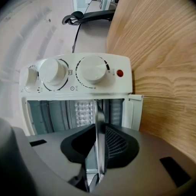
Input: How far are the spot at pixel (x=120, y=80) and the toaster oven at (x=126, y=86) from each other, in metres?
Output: 0.014 m
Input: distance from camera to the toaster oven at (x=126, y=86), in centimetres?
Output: 8.8 cm
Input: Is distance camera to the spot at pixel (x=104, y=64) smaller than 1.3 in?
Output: no
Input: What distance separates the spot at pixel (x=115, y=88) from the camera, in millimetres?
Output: 87 mm
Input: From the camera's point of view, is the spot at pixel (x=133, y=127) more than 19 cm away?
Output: no
